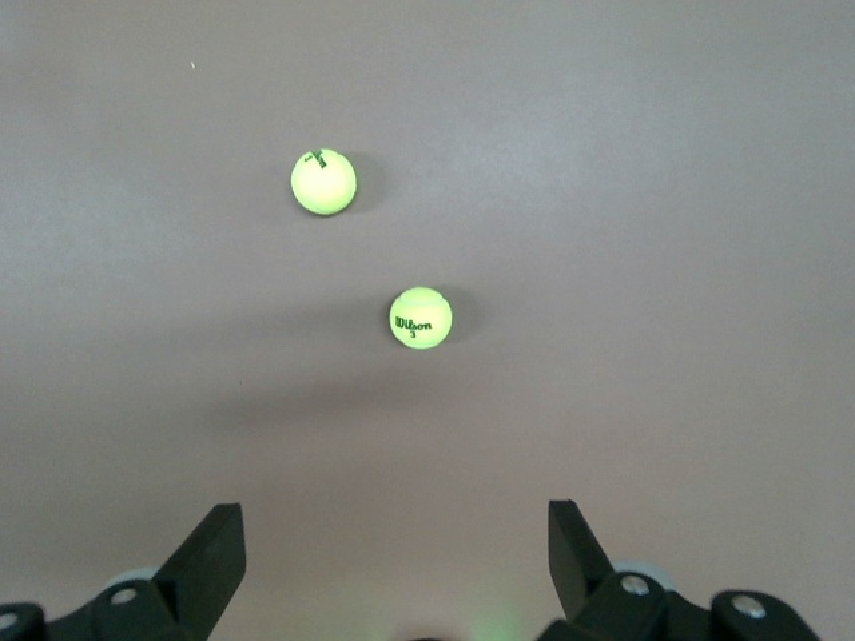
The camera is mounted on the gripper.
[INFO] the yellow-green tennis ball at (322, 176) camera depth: 524 millimeters
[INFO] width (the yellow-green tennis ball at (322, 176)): 66 millimeters
